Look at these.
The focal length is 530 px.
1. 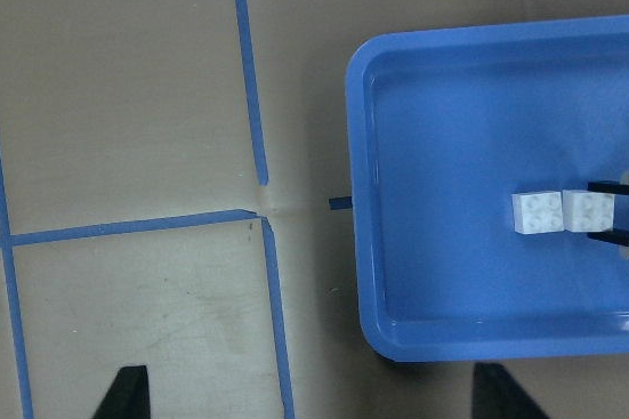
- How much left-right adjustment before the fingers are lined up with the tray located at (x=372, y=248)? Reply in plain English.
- Just about 0.069 m right.
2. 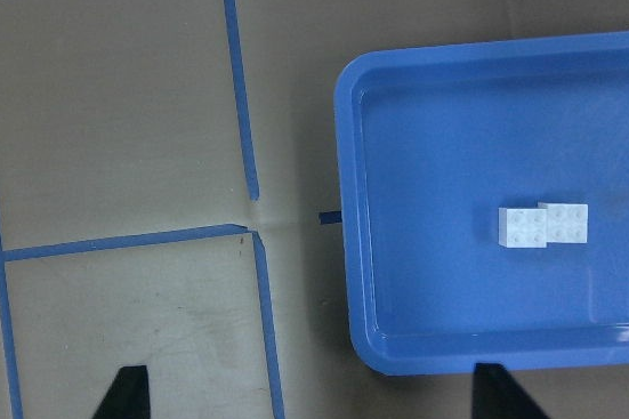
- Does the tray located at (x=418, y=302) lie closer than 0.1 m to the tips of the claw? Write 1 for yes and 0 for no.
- 0
